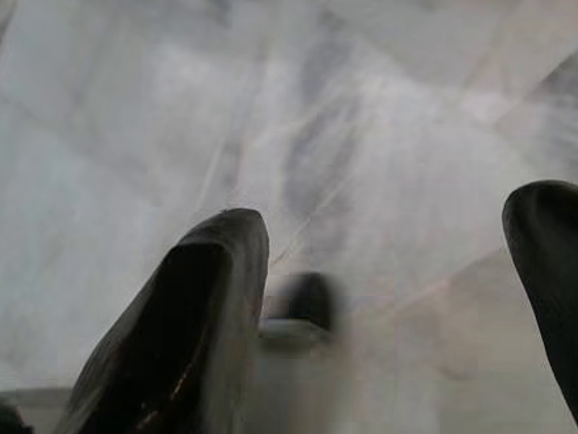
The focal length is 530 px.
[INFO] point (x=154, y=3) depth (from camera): 68.1 cm
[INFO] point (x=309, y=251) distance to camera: 65.2 cm
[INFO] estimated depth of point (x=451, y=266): 63.4 cm
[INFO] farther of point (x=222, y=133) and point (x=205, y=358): point (x=222, y=133)
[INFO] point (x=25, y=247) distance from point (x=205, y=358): 71.5 cm
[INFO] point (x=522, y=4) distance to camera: 62.9 cm
